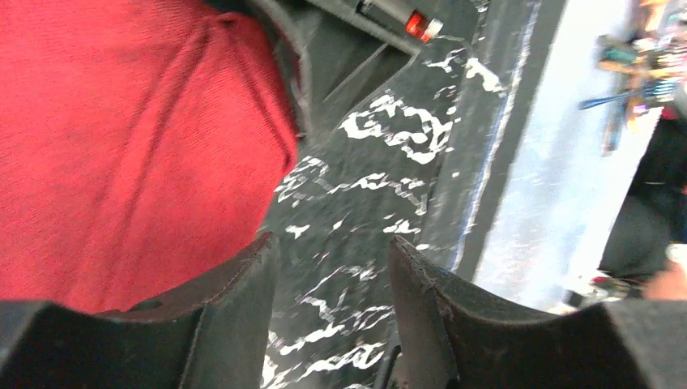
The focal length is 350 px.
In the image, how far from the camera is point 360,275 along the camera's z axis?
0.30 metres

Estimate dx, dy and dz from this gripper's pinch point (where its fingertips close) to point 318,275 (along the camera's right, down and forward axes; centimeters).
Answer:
(-1.2, 4.2, 12.0)

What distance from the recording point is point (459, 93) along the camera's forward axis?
30.3 centimetres

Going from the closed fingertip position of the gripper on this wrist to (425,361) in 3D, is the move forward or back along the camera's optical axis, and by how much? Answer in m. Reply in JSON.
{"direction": "back", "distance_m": 0.065}

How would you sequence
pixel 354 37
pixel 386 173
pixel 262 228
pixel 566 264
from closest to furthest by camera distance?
pixel 354 37 → pixel 262 228 → pixel 386 173 → pixel 566 264

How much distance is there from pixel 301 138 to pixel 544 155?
0.35 meters

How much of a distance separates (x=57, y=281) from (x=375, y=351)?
0.894 feet

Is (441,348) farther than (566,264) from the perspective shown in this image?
No

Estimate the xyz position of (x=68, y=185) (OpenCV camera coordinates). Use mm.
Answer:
(-119, -5, 154)

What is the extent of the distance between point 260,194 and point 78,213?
0.294 feet

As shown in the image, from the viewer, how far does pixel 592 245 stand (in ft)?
2.21

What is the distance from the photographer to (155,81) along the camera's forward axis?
162 mm

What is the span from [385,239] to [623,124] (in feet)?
1.72

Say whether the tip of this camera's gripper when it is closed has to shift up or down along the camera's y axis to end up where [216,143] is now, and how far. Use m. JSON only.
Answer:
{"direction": "up", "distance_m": 0.047}

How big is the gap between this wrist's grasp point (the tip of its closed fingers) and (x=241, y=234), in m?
0.08

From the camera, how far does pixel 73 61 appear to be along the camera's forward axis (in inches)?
5.59

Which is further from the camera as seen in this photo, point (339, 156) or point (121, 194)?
point (339, 156)

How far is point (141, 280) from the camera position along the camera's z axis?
18.4cm

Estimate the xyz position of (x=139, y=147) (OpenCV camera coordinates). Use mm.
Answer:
(-94, -24, 166)

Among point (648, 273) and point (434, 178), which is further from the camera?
point (648, 273)

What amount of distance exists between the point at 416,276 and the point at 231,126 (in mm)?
135

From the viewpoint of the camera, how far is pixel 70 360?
3.7cm

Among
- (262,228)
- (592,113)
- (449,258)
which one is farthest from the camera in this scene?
(592,113)

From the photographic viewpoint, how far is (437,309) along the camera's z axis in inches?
2.95

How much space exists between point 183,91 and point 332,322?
0.698 ft

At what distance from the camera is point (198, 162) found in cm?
18.4

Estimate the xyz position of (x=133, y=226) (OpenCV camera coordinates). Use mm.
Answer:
(-102, 14, 174)
